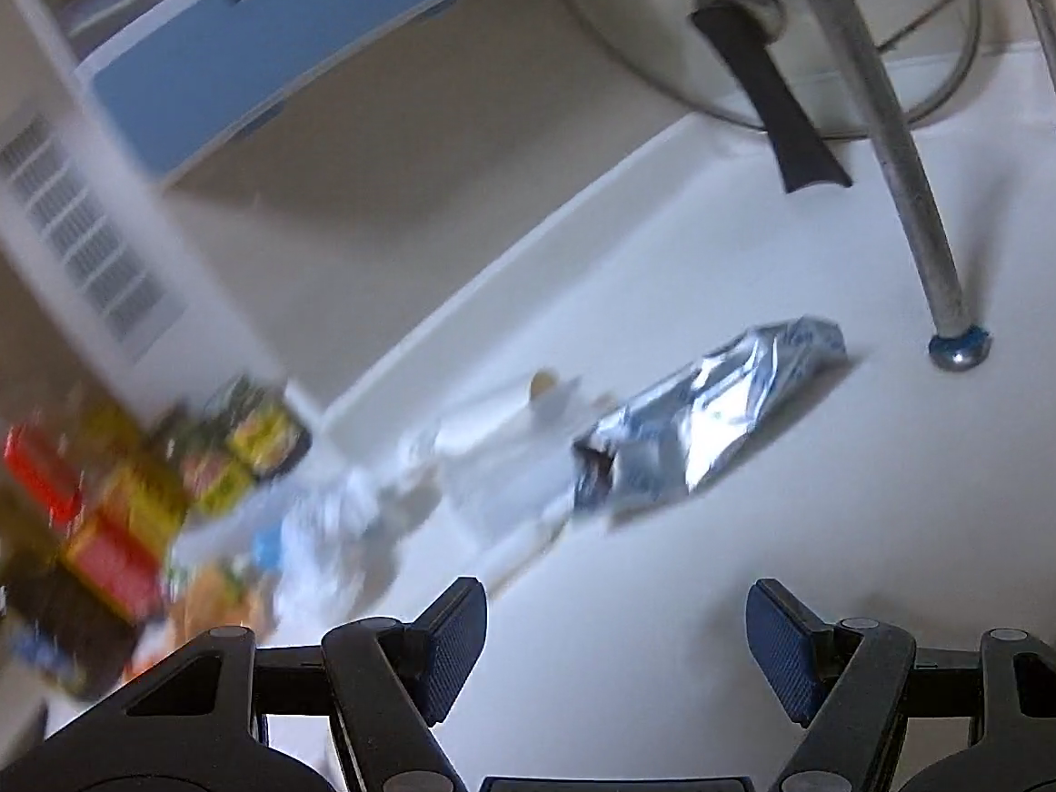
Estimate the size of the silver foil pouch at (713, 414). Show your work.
Real span ≈ 13.7 cm
Edges: (575, 496), (843, 338)
Apparent span = √((843 - 575)² + (496 - 338)²) = 311 px
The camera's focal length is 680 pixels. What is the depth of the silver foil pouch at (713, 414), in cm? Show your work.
Depth = focal length × real span / apparent span = 680 × 13.7 / 311 = 30.0 cm
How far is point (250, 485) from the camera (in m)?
0.597
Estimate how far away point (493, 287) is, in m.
0.528
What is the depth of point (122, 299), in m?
0.545
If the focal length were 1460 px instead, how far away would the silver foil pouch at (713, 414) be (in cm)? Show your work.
Depth = focal length × real span / apparent span = 1460 × 13.7 / 311 = 64.3 cm
